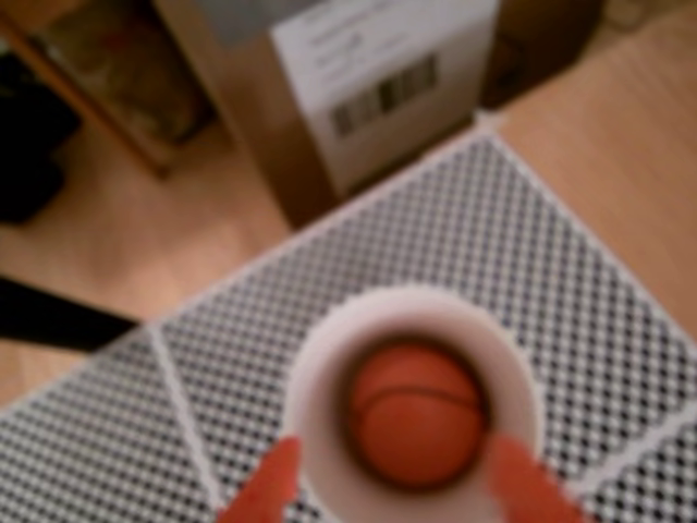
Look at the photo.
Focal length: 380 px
Is distance camera to the point at (451,88) smaller than 0.61 m?
Yes

Looking at this photo, what's the depth of the worktop located at (524,251)? Answer in a sentence.
Looking through the camera, the worktop located at (524,251) is about 0.251 m away.

Along the viewing direction, how far away is the checkered table located at (567,263)? Answer in a sentence.
From the lens, the checkered table located at (567,263) is about 0.245 m away.

From this vantage point, how far off is the basketball located at (416,414)? Answer in a sentence.
The distance between the lens and the basketball located at (416,414) is 0.162 m.

Give me the range from the camera to the point at (234,314). Answer in a sentence.
The distance from the camera to the point at (234,314) is 0.266 m.

In three-dimensional space, how far apart are the box label located at (381,76) and the point at (240,332)? Answer in a sentence.
The vector from the box label located at (381,76) to the point at (240,332) has a length of 0.280 m.

